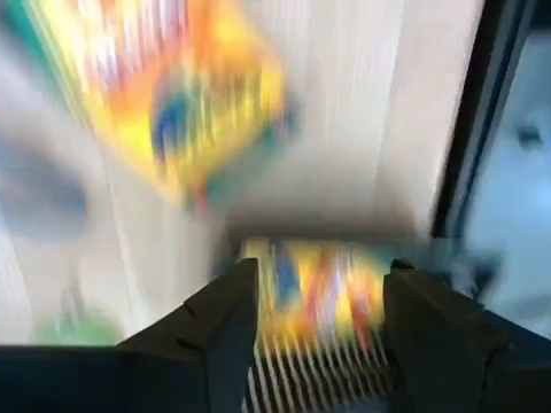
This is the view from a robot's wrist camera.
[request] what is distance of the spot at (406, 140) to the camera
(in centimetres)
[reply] 20.7 cm
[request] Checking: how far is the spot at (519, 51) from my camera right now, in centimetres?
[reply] 20.1 cm
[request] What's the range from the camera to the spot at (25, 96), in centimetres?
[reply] 15.0 cm
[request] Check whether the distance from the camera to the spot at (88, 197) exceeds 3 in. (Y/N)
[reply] Y
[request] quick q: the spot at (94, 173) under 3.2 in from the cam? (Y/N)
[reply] N
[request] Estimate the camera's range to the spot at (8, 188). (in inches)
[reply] 6.4 in
